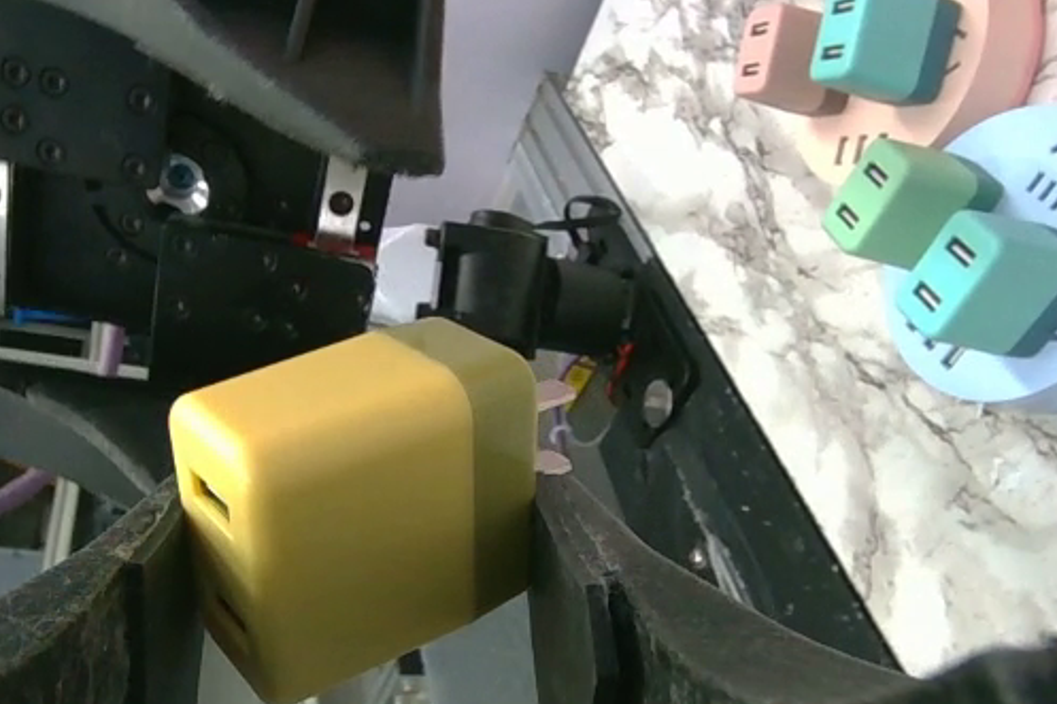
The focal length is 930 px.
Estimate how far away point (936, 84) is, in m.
0.364
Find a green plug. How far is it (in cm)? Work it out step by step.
Position in the image: (1004, 275)
Endpoints: (935, 240), (1056, 331)
Size in the image = √((1056 - 935)² + (331 - 240)²) = 151 px
True size ≈ 5.1 cm
Distance = focal length · true size / size in the image = 930 · 5.1 / 151 = 31.4 cm
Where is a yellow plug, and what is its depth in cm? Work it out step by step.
Position in the image: (354, 451)
Endpoints: (197, 563), (534, 448)
Size in the image = √((534 - 197)² + (563 - 448)²) = 356 px
True size ≈ 4.6 cm
Distance = focal length · true size / size in the image = 930 · 4.6 / 356 = 12.0 cm
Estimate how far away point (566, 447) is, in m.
0.692
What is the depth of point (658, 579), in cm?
9.5
